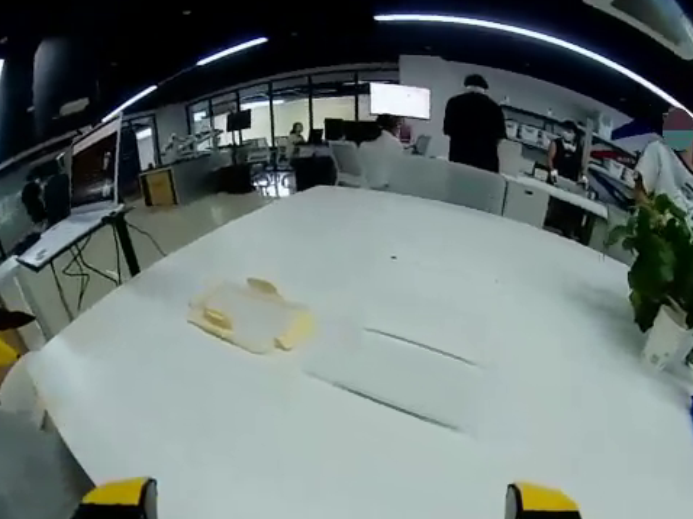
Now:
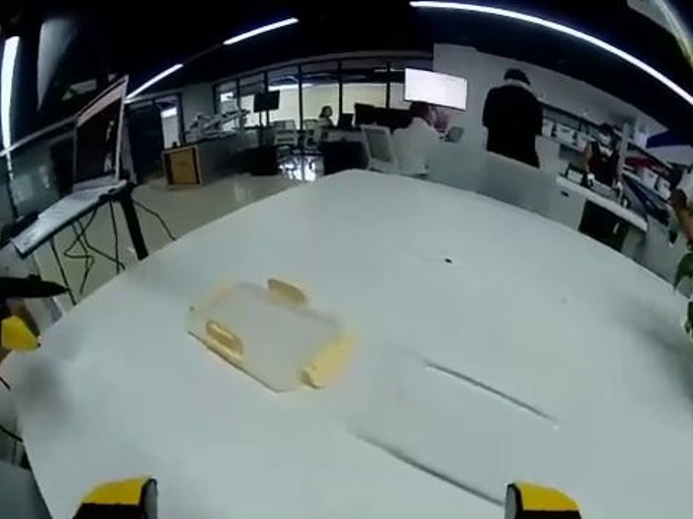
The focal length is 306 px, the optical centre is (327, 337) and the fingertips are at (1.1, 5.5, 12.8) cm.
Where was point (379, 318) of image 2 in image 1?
[337, 302]
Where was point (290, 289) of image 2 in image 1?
[265, 284]
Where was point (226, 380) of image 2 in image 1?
[217, 350]
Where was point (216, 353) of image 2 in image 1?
[210, 333]
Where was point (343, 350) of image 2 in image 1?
[309, 324]
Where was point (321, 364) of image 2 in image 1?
[291, 334]
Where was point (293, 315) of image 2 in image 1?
[269, 304]
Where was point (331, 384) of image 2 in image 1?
[298, 347]
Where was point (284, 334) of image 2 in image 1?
[262, 316]
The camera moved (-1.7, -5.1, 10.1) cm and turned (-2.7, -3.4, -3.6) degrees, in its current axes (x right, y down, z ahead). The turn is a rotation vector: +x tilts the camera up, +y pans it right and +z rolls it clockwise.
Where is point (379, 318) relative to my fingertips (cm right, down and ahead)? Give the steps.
In image 1: (337, 302)
Lens distortion: small
Corrected for the turn = (337, 302) rotated by (2.7, 3.4, 3.6) degrees = (358, 288)
Disparity in y = 288 - 318 = -30 px
Pixels from centre = 288 - 337 = -49 px
Depth = (focal length * move down - pixels from centre * move ahead) / disparity = (306 * (-5.1) - (-49) * 10.1) / (-30) = (-1560.6 - (-494.9)) / (-30) = -1065.7 / (-30) = 35.5 cm
Right of the camera = (x - centre x) * depth / focal length = (379 - 327) * 35.5 / 306 = 6.0 cm
Down from the camera = (y - centre y) * depth / focal length = (318 - 337) * 35.5 / 306 = -2.2 cm
Offset = (right, down, depth) - fingertips = (6.0, -2.2, 35.5) - (1.1, 5.5, 12.8) = (4.9, -7.7, 22.7) cm
Is that point where the fingertips would close? no
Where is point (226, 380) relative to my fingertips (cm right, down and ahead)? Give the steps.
In image 1: (217, 350)
Lens distortion: small
Corrected for the turn = (217, 350) rotated by (2.7, 3.4, 3.6) degrees = (237, 329)
Disparity in y = 329 - 380 = -51 px
Pixels from centre = 329 - 337 = -8 px
Depth = (focal length * move down - pixels from centre * move ahead) / disparity = (306 * (-5.1) - (-8) * 10.1) / (-51) = (-1560.6 - (-80.8)) / (-51) = -1479.8 / (-51) = 29.0 cm
Right of the camera ≈ -10.0 cm
Down from the camera ≈ 4.3 cm
Offset = (right, down, depth) - fingertips = (-10.0, 4.3, 29.0) - (1.1, 5.5, 12.8) = (-11.1, -1.2, 16.2) cm
Is that point where the fingertips would close? no
